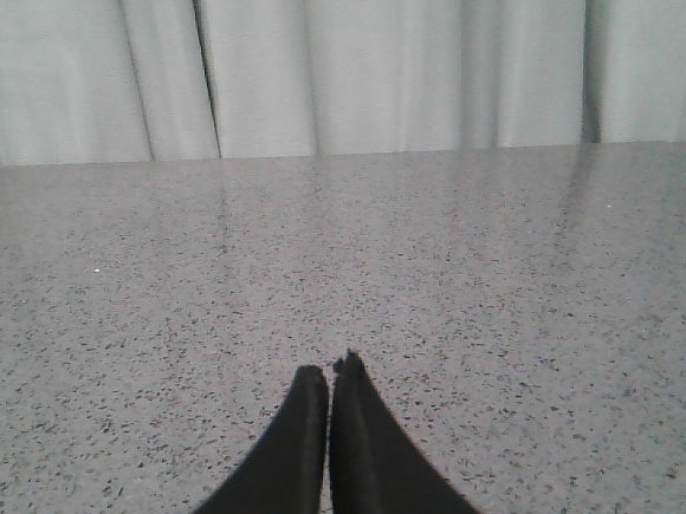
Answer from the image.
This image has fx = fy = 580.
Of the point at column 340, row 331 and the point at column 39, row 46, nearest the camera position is the point at column 340, row 331.
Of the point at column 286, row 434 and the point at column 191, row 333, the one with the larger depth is the point at column 191, row 333.
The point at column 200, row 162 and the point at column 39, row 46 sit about 18.2 cm from each other.
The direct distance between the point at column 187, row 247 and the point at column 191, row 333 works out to 12.2 cm.
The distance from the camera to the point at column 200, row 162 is 61.7 cm.
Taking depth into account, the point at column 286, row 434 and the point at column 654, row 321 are 28.5 cm apart.
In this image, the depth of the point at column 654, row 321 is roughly 31.4 cm.
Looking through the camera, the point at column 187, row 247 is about 41.7 cm away.
